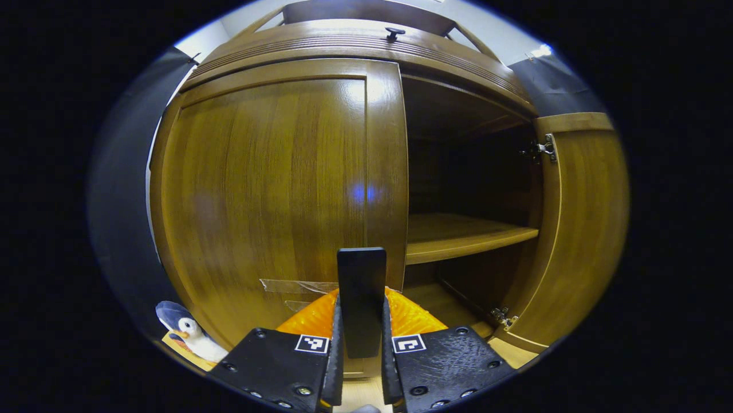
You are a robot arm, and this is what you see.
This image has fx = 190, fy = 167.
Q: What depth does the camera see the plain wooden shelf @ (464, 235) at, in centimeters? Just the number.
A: 20.6
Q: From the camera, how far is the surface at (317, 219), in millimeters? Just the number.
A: 134
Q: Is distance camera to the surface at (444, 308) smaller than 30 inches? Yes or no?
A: Yes.
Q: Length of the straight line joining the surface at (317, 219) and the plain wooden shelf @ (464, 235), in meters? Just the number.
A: 0.180
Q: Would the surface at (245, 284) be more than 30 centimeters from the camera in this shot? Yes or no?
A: No.
